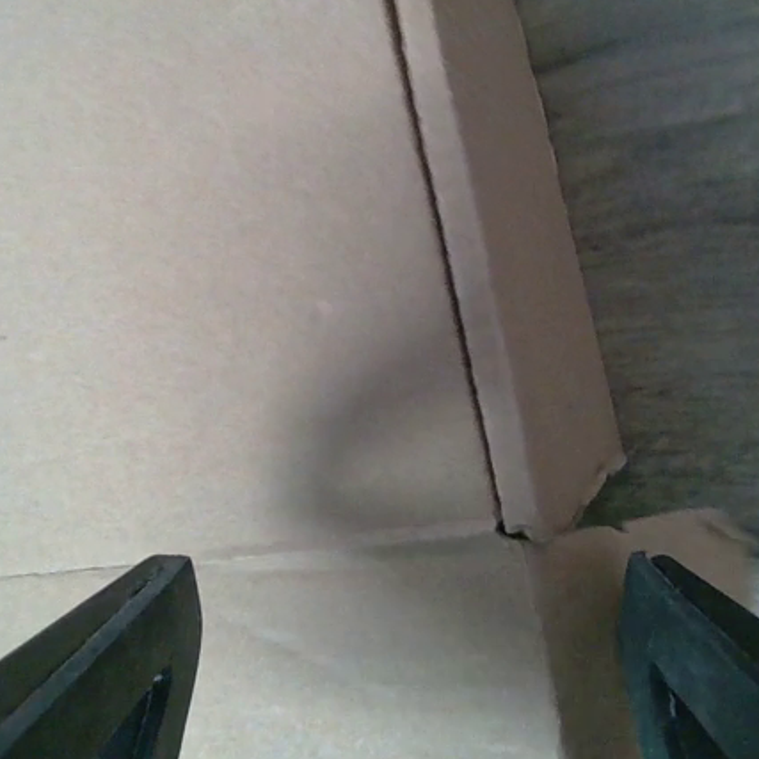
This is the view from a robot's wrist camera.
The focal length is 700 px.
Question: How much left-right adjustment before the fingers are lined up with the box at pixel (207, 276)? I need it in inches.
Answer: left: 1.4 in

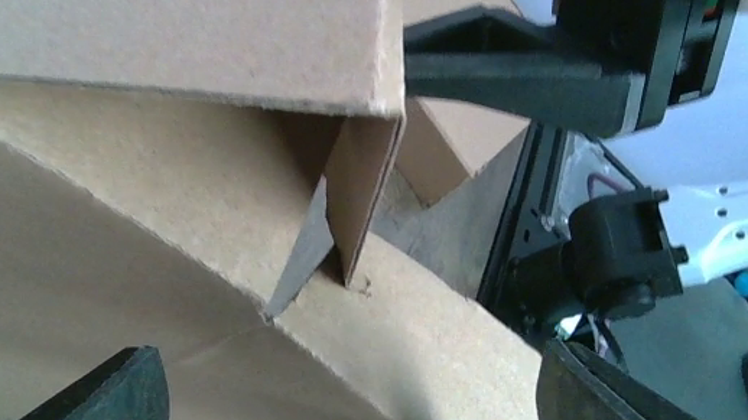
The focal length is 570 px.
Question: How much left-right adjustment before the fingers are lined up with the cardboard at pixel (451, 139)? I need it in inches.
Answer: right: 3.3 in

